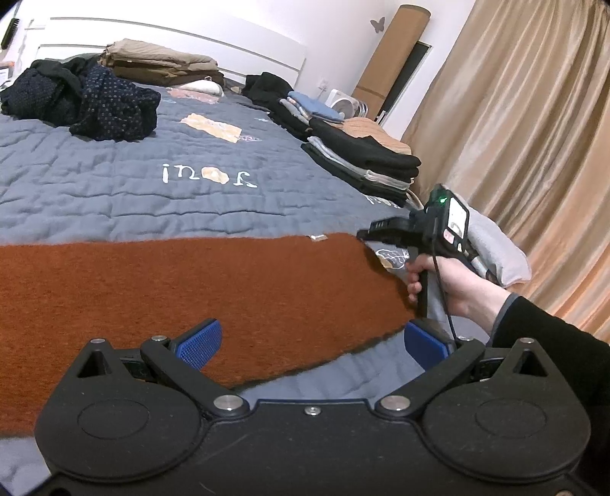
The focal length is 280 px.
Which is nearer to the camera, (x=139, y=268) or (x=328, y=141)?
(x=139, y=268)

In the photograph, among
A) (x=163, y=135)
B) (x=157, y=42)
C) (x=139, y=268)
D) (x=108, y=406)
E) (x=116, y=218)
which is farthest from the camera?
(x=157, y=42)

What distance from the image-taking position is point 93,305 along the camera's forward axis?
17.9cm

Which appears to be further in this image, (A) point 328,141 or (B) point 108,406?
(A) point 328,141

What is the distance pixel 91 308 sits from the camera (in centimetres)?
17.6

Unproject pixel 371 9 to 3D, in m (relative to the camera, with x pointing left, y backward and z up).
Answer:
(-0.453, -1.582, 1.882)

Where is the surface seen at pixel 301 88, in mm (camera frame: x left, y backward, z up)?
(86, -1804, 1166)

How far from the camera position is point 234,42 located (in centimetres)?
130.7

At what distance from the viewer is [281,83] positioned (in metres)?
1.492

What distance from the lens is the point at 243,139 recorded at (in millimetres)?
804

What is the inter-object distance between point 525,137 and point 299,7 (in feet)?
5.192

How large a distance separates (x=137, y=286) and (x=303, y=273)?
0.649 ft

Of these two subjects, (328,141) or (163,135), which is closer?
(163,135)

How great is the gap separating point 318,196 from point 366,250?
21.5 cm

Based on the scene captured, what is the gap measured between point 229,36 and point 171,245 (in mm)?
1623

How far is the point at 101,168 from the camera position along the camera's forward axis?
13.77 inches

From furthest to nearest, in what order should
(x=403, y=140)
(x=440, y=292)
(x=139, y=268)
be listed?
(x=403, y=140), (x=440, y=292), (x=139, y=268)

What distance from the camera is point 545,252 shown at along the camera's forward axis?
105.4 centimetres

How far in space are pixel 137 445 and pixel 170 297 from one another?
0.212 meters

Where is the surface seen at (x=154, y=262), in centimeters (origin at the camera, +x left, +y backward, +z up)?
(15.7, -25.3, -1.0)

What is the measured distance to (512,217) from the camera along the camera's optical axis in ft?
3.988

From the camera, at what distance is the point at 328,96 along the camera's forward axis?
1673mm

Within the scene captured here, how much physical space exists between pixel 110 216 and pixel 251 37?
163.6 centimetres
